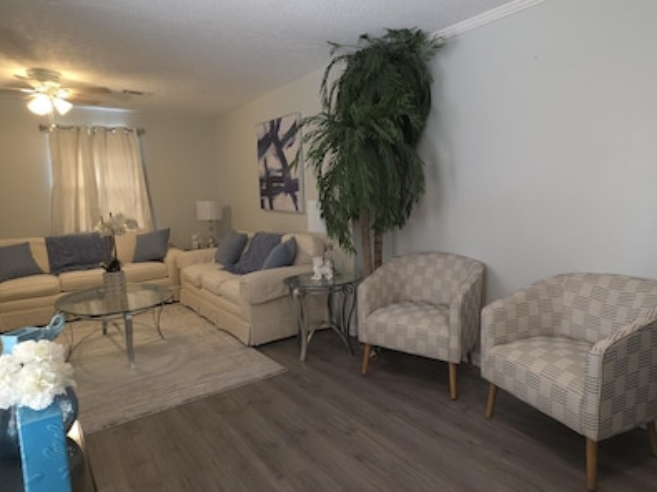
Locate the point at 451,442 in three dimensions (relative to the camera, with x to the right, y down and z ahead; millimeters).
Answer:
(630, 1000, 2212)

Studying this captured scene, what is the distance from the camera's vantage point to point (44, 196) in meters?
5.28

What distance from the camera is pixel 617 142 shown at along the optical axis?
219 centimetres

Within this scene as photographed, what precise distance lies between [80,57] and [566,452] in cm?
407

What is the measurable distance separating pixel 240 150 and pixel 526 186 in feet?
12.8

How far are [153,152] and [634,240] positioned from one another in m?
5.45

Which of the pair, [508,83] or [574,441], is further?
[508,83]

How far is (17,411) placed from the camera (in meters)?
0.89

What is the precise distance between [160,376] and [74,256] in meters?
2.51

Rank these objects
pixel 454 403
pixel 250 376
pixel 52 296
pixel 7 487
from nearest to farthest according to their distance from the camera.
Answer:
1. pixel 7 487
2. pixel 454 403
3. pixel 250 376
4. pixel 52 296

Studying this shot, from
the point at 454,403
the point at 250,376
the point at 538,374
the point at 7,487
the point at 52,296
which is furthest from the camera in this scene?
the point at 52,296

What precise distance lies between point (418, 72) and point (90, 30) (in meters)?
2.13

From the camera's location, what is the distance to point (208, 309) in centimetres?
442

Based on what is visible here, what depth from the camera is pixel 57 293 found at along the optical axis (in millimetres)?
4567

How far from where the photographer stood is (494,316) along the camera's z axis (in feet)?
7.50

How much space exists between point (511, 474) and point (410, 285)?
150cm

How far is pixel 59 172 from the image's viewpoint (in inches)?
206

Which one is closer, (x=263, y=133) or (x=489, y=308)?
(x=489, y=308)

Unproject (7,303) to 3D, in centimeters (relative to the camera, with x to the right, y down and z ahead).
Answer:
(-300, 54, 436)

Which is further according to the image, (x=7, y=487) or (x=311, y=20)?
(x=311, y=20)

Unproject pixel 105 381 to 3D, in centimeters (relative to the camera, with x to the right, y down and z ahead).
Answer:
(-152, 93, 315)

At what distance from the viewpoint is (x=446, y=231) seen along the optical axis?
3.18 m

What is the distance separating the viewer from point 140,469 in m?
2.18
